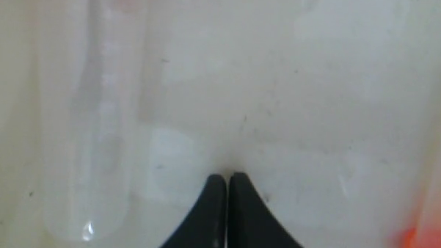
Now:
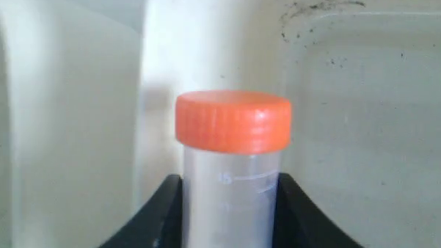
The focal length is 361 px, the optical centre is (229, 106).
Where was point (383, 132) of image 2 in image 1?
[285, 120]
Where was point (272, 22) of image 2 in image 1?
out of view
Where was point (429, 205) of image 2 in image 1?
[350, 234]
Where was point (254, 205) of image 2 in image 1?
moved
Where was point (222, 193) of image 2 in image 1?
moved
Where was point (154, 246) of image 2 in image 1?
on the gripper
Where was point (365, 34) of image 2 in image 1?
out of view
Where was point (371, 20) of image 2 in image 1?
out of view
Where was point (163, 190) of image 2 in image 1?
on the gripper
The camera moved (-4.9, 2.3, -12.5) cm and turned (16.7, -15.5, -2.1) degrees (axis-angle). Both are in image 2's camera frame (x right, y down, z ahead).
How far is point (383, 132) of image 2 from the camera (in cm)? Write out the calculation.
In image 1: (285, 120)
Lens distortion: small
With the camera's turn undone = (285, 120) rotated by (-16.7, 15.5, 2.1) degrees = (397, 241)
Disparity in y = 241 − 132 = 109 px
Pixels from centre = 241 − 106 = 135 px
Depth = (focal length × move down − pixels from centre × move ahead) ÷ disparity = (361 × 2.3 − 135 × (-12.5)) ÷ 109 = (830.3 − (-1687.5)) ÷ 109 = 2517.8 ÷ 109 = 23.1 cm
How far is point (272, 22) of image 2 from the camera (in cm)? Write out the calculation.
In image 1: out of view, so can't triangulate
Depth ≈ 23.4 cm
